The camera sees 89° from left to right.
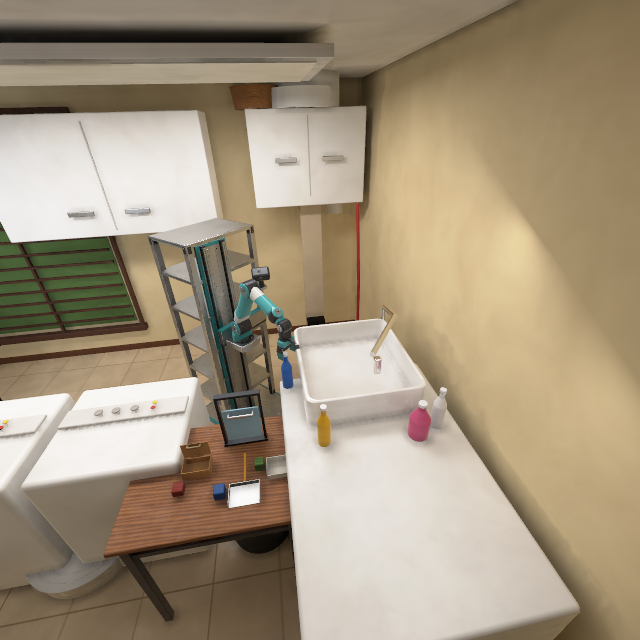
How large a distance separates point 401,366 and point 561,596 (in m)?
1.181

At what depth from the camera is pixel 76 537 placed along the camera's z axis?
5.581 feet

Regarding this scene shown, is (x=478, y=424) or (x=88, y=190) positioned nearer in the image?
(x=478, y=424)

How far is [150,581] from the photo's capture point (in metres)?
1.506

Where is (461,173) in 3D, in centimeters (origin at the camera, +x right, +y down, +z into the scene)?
(69.5, -71.9, 158.9)

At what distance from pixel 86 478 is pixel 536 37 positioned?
2.519 meters

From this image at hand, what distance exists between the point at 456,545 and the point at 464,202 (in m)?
1.489

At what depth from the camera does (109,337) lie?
12.228ft

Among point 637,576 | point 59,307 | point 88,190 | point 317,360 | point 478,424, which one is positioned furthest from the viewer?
point 59,307

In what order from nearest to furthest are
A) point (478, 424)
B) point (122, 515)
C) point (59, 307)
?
point (122, 515), point (478, 424), point (59, 307)

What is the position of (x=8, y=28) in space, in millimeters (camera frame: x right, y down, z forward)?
(-1229, -1150, 1276)

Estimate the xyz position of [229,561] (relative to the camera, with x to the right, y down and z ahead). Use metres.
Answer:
(-0.540, 1.442, 1.932)

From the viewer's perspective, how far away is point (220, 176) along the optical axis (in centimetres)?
308.3

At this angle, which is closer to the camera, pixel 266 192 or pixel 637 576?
pixel 637 576

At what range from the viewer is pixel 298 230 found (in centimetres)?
346.3

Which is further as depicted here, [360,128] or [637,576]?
[360,128]

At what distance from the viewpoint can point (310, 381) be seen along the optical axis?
2.008 m

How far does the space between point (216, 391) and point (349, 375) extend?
47.28 inches

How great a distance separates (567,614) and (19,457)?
7.796 feet

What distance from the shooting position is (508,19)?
120.3 cm

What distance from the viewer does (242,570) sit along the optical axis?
1891 millimetres

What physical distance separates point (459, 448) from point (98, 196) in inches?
124.38

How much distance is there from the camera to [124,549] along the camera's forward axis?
1297mm
